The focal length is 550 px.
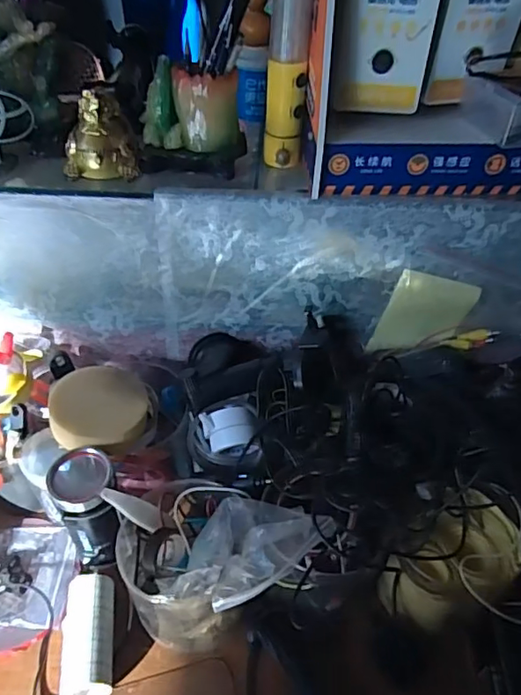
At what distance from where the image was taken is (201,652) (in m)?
0.534

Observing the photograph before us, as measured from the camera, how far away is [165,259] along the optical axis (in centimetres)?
57.4

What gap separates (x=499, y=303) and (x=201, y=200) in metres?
0.337

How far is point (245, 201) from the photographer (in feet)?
1.735

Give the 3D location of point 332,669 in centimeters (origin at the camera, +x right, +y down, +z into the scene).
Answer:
(6.8, 30.3, 51.9)

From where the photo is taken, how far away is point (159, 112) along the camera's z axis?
0.527 metres

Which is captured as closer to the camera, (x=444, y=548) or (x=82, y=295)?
(x=444, y=548)

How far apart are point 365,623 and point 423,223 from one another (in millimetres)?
394

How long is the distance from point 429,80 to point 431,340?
267 millimetres

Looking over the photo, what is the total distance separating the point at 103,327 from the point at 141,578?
10.80 inches

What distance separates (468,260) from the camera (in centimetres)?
56.5

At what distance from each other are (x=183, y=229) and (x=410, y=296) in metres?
0.247

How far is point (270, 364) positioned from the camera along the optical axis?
0.587 meters

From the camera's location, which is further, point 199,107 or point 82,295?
point 82,295

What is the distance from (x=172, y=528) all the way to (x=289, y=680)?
178 millimetres

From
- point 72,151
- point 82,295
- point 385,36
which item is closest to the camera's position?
point 385,36

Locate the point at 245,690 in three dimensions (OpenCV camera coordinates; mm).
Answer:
(-14, 321, 517)

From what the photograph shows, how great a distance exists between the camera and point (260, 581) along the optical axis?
1.532ft

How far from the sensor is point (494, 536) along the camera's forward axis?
1.767ft

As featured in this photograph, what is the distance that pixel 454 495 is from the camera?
0.546 meters

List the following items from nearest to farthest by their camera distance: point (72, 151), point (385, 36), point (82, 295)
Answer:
point (385, 36), point (72, 151), point (82, 295)

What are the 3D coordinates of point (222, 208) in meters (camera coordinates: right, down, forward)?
(-0.037, -0.134, 0.534)

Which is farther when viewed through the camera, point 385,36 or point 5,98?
point 5,98
